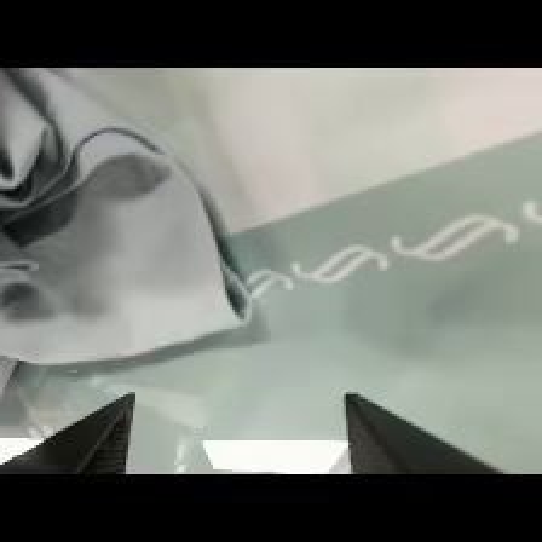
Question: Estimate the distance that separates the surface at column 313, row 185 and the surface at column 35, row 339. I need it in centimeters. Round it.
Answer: As the crow flies, the surface at column 313, row 185 to the surface at column 35, row 339 is 18 cm.

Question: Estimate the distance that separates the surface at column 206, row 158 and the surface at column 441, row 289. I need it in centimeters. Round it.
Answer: As the crow flies, the surface at column 206, row 158 to the surface at column 441, row 289 is 9 cm.

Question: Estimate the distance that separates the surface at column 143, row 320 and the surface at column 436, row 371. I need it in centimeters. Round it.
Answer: As the crow flies, the surface at column 143, row 320 to the surface at column 436, row 371 is 13 cm.

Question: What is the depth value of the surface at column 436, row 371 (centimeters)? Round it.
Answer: In this image, the depth of the surface at column 436, row 371 is roughly 18 cm.

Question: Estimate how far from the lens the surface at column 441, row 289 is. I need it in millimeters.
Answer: The surface at column 441, row 289 appears at a camera distance of 165 mm.

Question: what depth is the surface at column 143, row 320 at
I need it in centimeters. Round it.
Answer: The distance from the camera to the surface at column 143, row 320 is 25 cm.

